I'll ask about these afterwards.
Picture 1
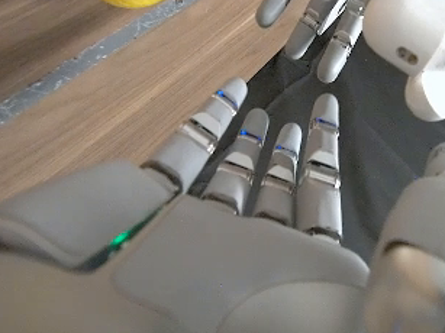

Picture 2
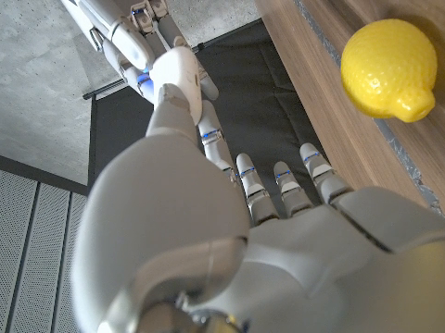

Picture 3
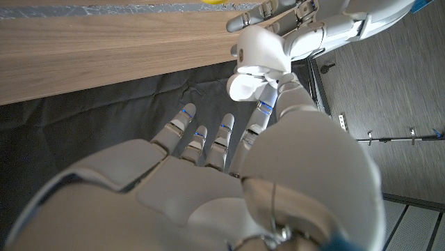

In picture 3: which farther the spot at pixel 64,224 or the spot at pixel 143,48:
spot at pixel 143,48
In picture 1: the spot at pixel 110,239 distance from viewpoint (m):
0.07
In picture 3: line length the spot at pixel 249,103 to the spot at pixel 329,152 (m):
0.66
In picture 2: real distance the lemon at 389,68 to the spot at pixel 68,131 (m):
1.39
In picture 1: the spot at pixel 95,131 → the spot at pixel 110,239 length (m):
0.29
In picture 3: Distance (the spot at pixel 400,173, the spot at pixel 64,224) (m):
2.31
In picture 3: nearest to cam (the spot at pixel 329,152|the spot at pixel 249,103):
spot at pixel 329,152
